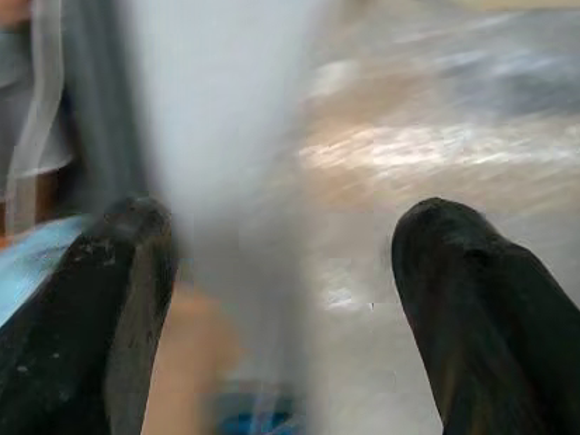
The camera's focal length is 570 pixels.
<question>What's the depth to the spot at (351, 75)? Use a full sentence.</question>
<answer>The spot at (351, 75) appears at a camera distance of 37.7 centimetres.</answer>
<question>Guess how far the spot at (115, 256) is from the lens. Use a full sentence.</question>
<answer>The depth at the spot at (115, 256) is 7.3 centimetres.</answer>
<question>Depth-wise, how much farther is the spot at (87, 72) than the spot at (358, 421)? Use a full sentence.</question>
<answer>The depth of the spot at (87, 72) exceeds that of the spot at (358, 421) by 39.3 centimetres.</answer>
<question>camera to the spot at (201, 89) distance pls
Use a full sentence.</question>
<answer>The camera sees the spot at (201, 89) at a depth of 86.7 centimetres.</answer>
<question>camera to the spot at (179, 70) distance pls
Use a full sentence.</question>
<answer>The range from the camera to the spot at (179, 70) is 85.5 centimetres.</answer>
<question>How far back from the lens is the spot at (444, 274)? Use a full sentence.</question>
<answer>The depth of the spot at (444, 274) is 8.6 centimetres.</answer>
